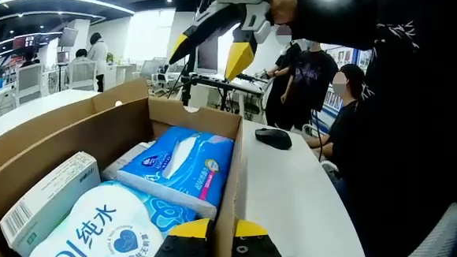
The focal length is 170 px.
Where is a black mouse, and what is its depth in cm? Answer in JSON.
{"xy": [273, 138], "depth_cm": 38.3}
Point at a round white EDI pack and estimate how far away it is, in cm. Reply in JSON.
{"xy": [91, 250], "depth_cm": 5.7}
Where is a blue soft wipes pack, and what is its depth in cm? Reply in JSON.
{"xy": [181, 165], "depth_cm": 15.4}
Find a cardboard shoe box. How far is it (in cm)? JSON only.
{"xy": [110, 132], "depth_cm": 17.1}
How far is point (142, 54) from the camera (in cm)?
378.9
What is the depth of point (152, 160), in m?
0.156
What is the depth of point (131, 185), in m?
0.128
